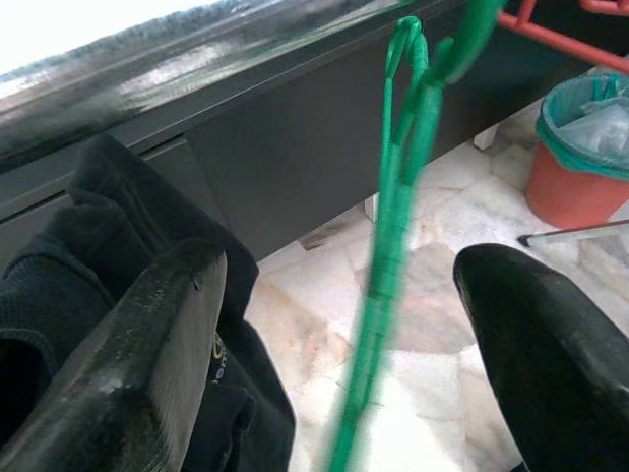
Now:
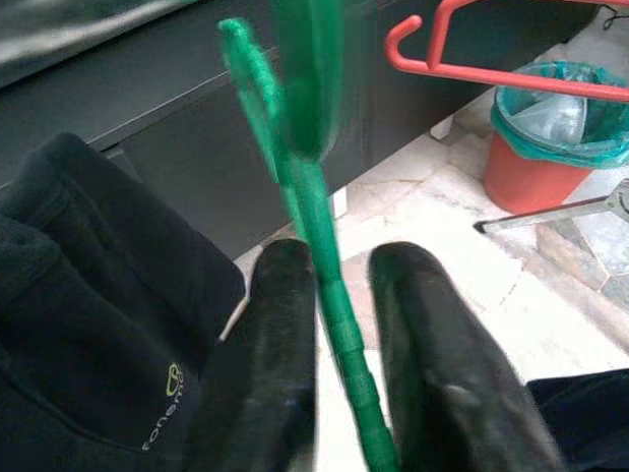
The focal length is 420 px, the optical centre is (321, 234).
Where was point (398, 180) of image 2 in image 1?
[438, 187]
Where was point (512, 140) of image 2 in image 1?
[557, 152]
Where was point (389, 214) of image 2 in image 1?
[427, 220]
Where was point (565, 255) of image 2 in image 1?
[608, 272]
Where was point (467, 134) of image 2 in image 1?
[511, 145]
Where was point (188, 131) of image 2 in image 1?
[245, 127]
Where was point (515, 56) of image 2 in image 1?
[567, 69]
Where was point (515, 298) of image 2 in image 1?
hidden
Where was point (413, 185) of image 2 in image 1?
[453, 193]
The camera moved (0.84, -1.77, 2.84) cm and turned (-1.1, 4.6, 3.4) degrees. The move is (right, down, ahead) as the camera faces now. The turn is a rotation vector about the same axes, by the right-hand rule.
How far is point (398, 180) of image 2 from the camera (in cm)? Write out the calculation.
In image 1: (438, 187)
Lens distortion: small
Corrected for the turn = (438, 187) rotated by (1.1, -4.6, -3.4) degrees = (399, 174)
Disparity in y = 174 - 180 = -6 px, too small to triangulate
Depth by eye ≈ 102.1 cm
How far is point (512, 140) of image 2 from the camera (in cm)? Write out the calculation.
In image 1: (557, 152)
Lens distortion: small
Corrected for the turn = (557, 152) rotated by (1.1, -4.6, -3.4) degrees = (510, 135)
Disparity in y = 135 - 140 = -5 px, too small to triangulate
Depth by eye ≈ 78.2 cm
